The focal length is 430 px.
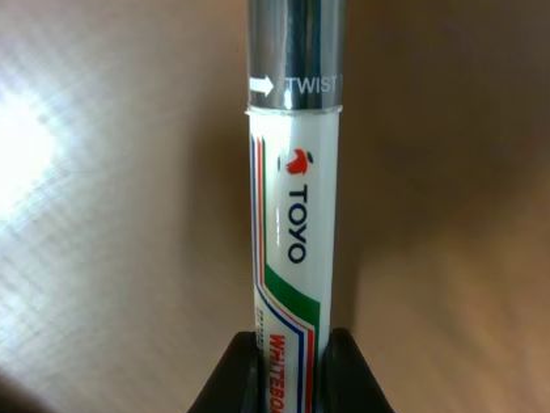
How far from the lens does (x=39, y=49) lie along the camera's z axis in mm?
90

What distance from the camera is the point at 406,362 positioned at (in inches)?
5.54

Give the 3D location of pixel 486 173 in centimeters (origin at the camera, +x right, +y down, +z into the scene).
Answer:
(6.1, -0.9, 12.1)

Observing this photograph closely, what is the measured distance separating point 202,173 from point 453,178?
7.0 cm

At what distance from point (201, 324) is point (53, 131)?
6.3cm

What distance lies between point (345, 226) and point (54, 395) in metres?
0.095

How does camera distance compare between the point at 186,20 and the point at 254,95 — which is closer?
the point at 254,95

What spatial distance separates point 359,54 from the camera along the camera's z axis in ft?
0.336

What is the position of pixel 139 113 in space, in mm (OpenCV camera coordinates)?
(-31, -21, 98)

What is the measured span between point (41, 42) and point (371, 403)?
0.094m

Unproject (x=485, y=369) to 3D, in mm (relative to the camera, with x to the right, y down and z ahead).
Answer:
(75, 58, 149)

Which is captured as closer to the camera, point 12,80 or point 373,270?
point 12,80

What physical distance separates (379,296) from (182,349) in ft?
0.198

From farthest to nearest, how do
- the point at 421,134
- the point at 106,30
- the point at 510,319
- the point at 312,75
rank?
the point at 510,319 > the point at 421,134 > the point at 106,30 > the point at 312,75

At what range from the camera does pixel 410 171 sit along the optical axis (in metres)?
0.116

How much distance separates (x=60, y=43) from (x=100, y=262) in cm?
5.2

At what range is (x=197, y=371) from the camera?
0.126m

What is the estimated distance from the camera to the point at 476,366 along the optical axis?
0.484ft

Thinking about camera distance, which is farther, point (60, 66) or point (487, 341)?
point (487, 341)

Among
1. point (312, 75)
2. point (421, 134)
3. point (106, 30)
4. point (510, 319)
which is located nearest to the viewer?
point (312, 75)

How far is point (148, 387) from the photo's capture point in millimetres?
125

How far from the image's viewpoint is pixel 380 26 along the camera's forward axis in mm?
101

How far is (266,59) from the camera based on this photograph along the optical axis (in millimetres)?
64
